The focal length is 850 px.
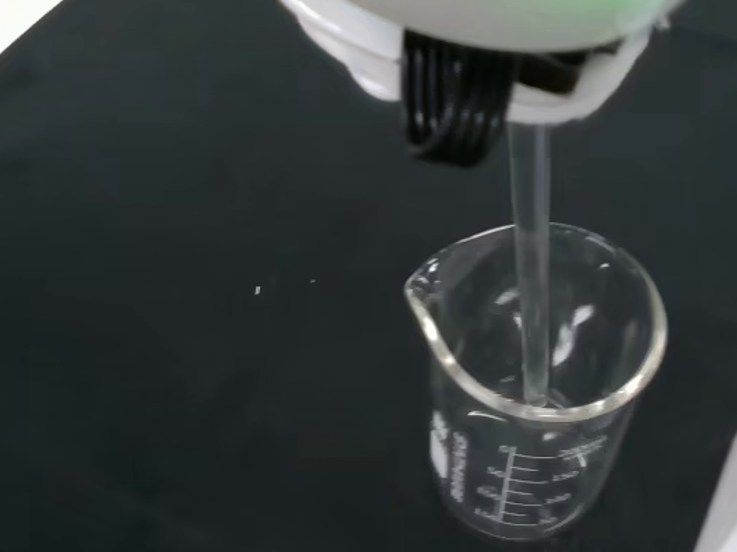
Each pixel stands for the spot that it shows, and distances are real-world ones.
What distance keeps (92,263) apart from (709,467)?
0.27 metres

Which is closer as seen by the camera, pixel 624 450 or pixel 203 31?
pixel 624 450

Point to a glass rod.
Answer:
(532,263)

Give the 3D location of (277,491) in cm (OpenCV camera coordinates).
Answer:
(-3.3, 8.0, 31.8)

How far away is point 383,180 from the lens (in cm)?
41.0

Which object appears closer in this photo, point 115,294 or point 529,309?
point 529,309

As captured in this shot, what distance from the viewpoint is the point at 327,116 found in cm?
44.1

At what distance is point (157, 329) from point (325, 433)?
9.0 cm

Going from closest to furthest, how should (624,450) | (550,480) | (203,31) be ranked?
(550,480), (624,450), (203,31)

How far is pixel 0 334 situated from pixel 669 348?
0.28 m

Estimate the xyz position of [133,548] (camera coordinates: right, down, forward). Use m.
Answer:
(-0.083, 0.097, 0.309)

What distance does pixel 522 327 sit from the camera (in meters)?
0.28

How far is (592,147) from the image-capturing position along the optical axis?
0.41 m

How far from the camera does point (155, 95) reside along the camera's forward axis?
0.46 m

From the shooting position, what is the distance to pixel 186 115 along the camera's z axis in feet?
1.47

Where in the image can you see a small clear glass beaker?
(544, 481)

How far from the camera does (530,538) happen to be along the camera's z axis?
0.974 feet

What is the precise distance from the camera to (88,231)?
403mm
